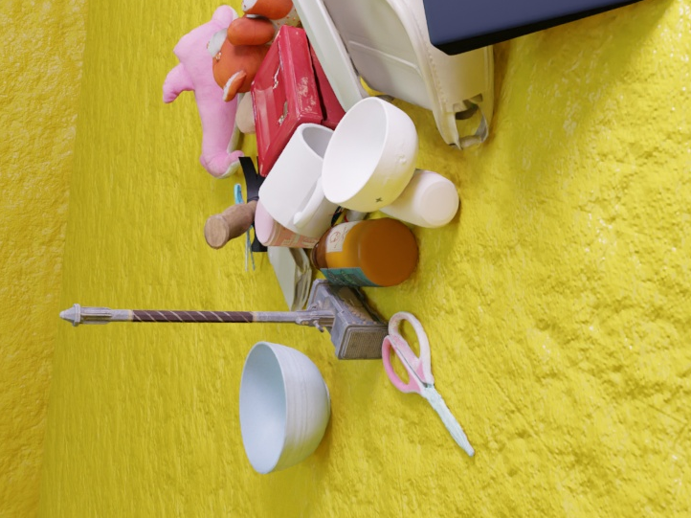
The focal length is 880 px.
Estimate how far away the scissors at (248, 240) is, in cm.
123.6
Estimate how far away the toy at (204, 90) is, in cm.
133.4
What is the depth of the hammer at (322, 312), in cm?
87.3
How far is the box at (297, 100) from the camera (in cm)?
106.2
